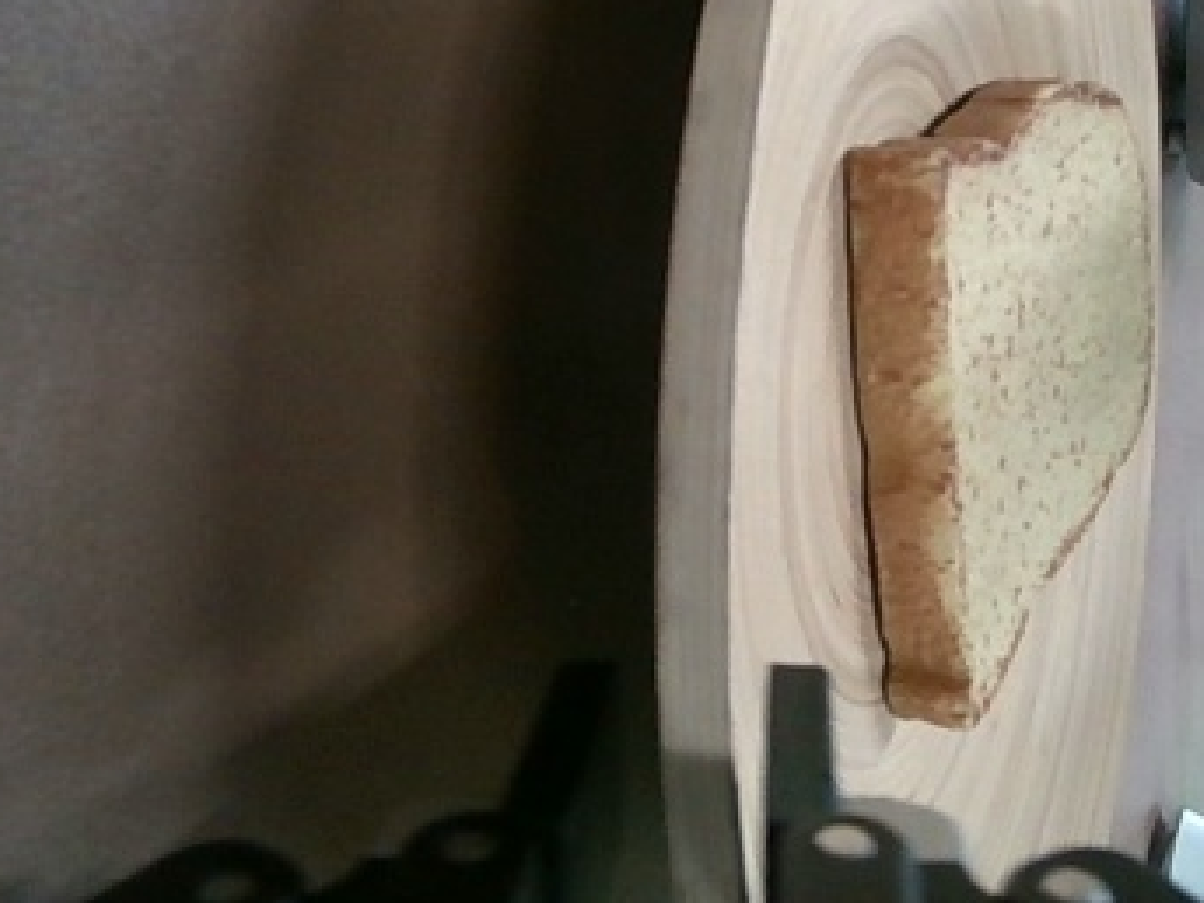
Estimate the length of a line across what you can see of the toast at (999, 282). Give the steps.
Physical size: about 12.4 cm
Edge pixels: (991, 81), (1015, 651)
Size in pixels = sqrt((1015 - 991)^2 + (651 - 81)^2) = 571 px
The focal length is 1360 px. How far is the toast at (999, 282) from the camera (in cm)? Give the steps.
Distance = focal length * physical size / size in pixels = 1360 * 12.4 / 571 = 29.5 cm
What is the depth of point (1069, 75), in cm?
35.6
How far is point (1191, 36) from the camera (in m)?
0.752
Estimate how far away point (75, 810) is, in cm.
11.9
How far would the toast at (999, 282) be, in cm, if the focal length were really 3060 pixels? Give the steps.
Distance = focal length * physical size / size in pixels = 3060 * 12.4 / 571 = 66.5 cm
